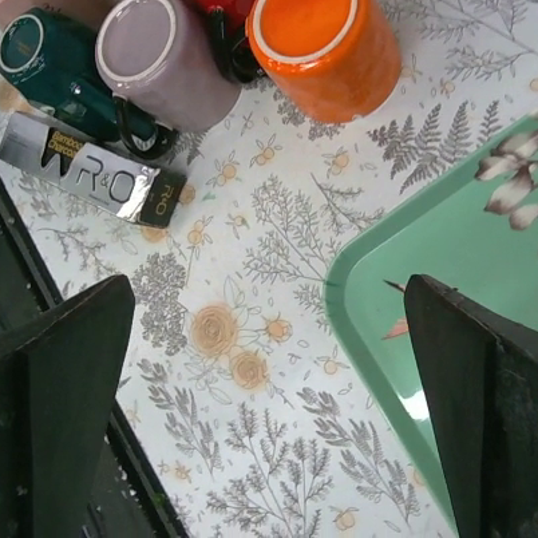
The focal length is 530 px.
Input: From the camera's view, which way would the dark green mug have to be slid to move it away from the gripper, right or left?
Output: Left
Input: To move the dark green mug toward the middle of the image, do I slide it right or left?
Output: Right
